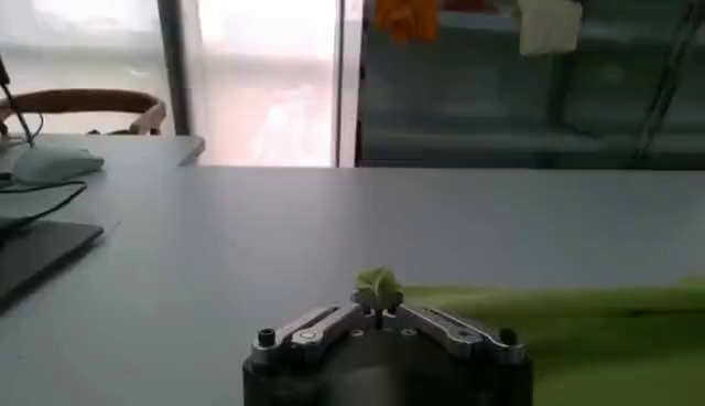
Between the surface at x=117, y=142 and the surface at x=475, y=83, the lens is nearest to the surface at x=117, y=142.
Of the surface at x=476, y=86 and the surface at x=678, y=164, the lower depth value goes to the surface at x=476, y=86.
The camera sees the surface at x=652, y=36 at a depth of 114.4 centimeters.
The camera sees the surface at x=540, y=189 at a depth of 57.4 centimeters.
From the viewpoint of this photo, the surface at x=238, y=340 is 25.0 centimeters away.
